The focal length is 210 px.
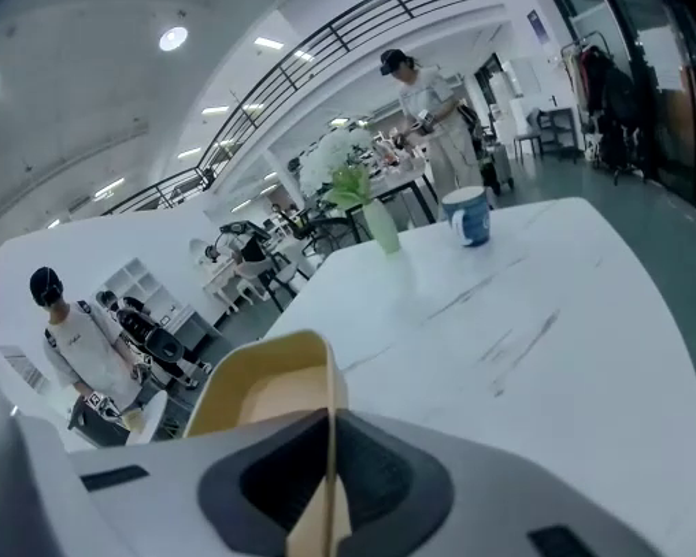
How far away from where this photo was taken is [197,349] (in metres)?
2.789

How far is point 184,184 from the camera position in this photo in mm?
4045

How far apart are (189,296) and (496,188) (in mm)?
4647

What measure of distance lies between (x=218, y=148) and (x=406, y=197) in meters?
4.452

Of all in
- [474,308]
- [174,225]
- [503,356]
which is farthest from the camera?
[174,225]

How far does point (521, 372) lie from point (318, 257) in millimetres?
3265

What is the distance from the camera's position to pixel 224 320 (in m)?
3.354

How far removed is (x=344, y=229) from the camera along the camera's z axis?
7.758 feet

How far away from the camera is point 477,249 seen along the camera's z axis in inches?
13.09

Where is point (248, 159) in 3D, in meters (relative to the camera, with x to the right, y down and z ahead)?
(-2.201, -2.777, 4.138)

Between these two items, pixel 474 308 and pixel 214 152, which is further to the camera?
pixel 214 152

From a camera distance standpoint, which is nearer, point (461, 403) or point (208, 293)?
point (461, 403)

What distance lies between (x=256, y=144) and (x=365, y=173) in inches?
194.28

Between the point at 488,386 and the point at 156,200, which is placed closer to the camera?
the point at 488,386

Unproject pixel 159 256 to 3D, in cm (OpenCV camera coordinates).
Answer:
(-312.3, -46.8, 269.0)

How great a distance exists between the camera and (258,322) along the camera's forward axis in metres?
2.579

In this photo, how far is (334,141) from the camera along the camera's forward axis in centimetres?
33.8

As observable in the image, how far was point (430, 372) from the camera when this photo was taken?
20.6 cm

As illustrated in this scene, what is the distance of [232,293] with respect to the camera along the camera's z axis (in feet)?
11.068

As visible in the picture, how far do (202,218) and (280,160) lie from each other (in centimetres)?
210.6

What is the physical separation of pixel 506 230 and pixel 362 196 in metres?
0.280

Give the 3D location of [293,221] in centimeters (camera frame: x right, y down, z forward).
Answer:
(-100.9, -110.3, 378.6)

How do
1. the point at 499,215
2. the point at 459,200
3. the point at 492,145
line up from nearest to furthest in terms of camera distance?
the point at 459,200 < the point at 499,215 < the point at 492,145
